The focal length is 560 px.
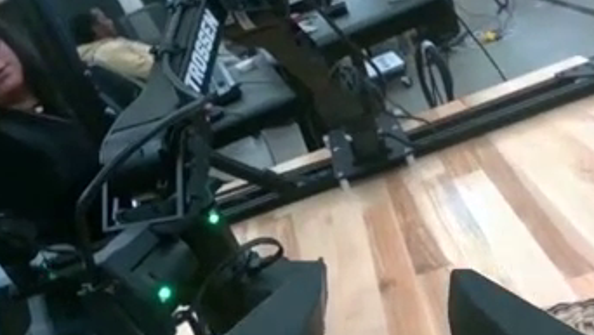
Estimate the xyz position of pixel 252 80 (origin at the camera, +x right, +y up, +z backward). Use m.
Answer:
(-0.108, 0.216, -1.431)

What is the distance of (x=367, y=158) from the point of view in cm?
87.1

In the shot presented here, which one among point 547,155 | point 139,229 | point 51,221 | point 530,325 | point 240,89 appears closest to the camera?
point 530,325

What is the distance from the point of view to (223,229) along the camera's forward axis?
17.40 inches

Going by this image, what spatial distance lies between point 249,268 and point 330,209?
1.230ft

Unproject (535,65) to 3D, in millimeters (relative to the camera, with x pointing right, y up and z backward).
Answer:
(1465, 627, -3377)

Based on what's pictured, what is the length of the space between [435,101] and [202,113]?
55.60 inches

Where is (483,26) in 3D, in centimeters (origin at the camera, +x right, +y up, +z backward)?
(146.9, 110.2, -436.7)

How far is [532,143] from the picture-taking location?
0.76 meters

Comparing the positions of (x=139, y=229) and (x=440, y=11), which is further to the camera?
(x=440, y=11)

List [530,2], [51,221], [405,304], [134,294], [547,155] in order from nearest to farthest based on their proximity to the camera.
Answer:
[134,294], [405,304], [547,155], [51,221], [530,2]

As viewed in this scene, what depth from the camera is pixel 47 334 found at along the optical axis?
1375 millimetres

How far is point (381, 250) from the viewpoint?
673 mm

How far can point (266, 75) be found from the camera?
56.39 inches

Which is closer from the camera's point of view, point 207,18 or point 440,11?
point 207,18

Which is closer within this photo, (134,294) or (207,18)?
(134,294)

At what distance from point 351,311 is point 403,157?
320mm

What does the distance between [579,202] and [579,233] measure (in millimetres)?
58

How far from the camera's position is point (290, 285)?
0.10m

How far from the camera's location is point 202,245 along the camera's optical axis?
0.43m

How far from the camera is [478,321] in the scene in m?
0.09

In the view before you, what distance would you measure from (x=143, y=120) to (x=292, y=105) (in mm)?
810

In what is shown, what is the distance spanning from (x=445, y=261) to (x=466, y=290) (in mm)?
538
